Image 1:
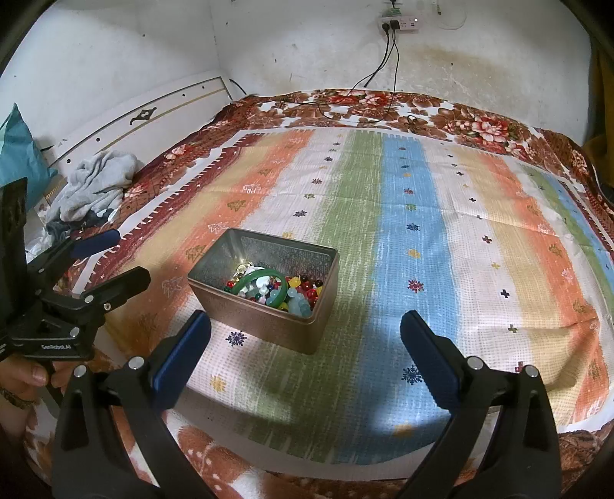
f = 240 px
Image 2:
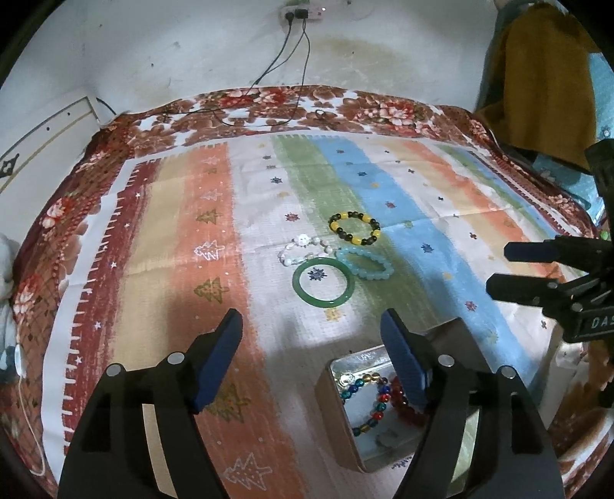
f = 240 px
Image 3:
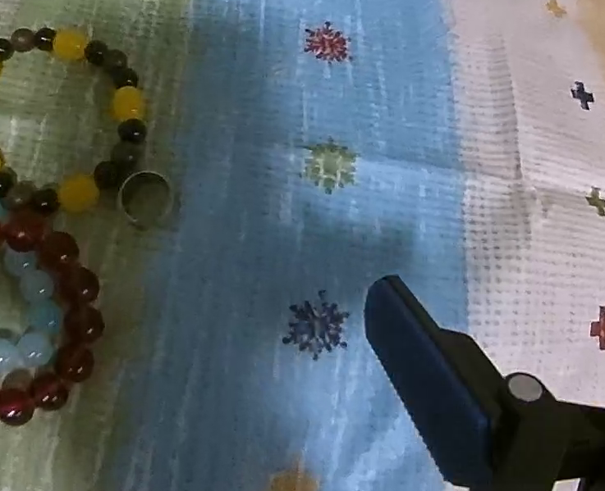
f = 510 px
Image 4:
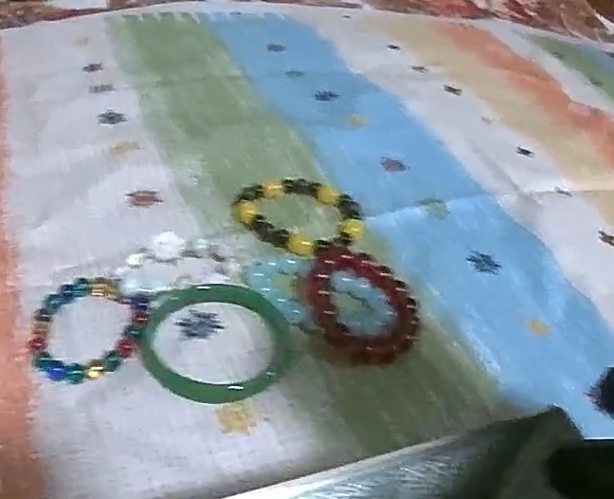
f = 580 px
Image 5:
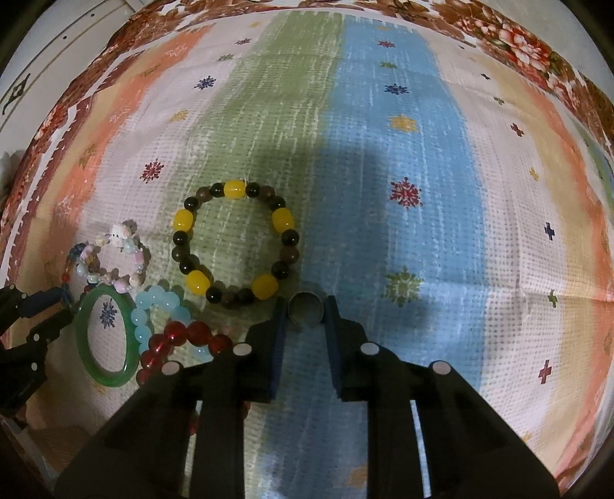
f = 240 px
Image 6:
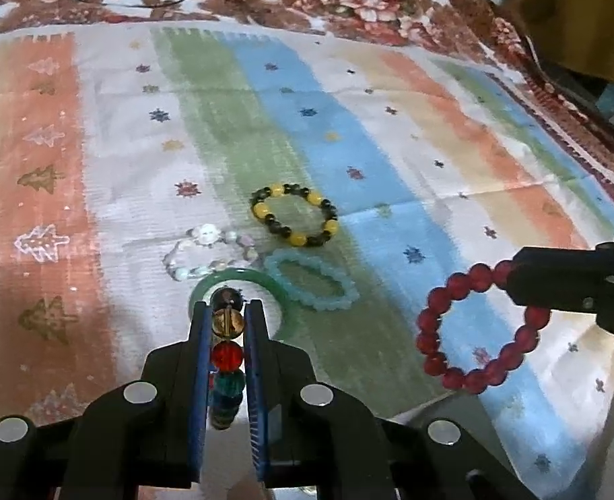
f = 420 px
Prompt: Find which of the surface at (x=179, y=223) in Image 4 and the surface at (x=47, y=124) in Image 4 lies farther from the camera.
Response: The surface at (x=47, y=124) in Image 4 is farther.

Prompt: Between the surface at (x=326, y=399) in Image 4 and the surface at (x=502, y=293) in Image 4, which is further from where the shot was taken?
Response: The farther one is the surface at (x=502, y=293) in Image 4.

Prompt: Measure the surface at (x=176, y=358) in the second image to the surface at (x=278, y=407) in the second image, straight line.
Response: They're about 15.2 centimetres apart.

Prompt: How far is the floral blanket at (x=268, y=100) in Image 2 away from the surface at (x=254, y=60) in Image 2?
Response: Approximately 21.6 centimetres.

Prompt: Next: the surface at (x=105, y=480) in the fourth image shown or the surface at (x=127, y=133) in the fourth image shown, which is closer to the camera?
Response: Going with the surface at (x=105, y=480) in the fourth image shown.

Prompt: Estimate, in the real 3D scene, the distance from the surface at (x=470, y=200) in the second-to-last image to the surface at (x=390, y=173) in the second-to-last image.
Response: approx 6.1 centimetres

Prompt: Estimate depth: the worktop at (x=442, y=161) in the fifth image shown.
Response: It's about 14.3 centimetres away.

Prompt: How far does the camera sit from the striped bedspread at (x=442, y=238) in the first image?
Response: Roughly 33.3 centimetres.

